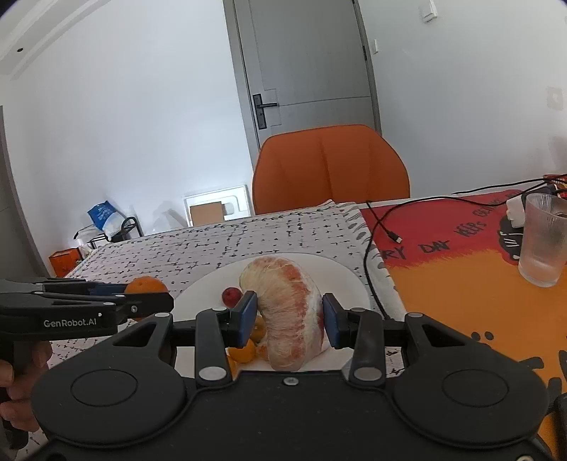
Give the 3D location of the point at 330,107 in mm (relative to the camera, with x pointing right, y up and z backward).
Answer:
(251, 813, -1555)

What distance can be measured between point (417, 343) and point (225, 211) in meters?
1.819

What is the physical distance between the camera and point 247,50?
1382mm

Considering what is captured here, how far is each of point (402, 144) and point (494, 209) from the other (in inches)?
40.66

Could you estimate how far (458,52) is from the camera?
602 millimetres

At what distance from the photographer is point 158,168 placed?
1705mm

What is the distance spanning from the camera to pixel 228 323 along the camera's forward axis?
0.310 ft

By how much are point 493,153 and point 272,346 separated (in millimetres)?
863

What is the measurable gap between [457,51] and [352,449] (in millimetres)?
1031

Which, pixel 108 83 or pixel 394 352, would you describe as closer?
pixel 394 352

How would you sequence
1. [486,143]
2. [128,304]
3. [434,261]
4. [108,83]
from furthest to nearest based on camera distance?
[108,83], [486,143], [434,261], [128,304]

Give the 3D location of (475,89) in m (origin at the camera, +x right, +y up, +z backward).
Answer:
(0.593, 0.466, -0.602)

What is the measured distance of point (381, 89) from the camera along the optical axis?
1.406m

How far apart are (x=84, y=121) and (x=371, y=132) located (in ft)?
6.982

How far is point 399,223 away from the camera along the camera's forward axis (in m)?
0.441

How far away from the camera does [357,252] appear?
1.196 feet

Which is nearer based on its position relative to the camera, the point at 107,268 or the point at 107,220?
the point at 107,268

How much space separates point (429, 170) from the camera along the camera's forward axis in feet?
3.587

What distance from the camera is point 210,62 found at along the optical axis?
4.646 feet

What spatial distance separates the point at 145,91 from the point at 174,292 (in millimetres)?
1785

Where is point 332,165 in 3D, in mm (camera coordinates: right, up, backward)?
(129, 216, -808)

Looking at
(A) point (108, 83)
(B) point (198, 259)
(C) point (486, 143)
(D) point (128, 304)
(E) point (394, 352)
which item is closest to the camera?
(D) point (128, 304)

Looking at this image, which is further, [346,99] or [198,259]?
[346,99]
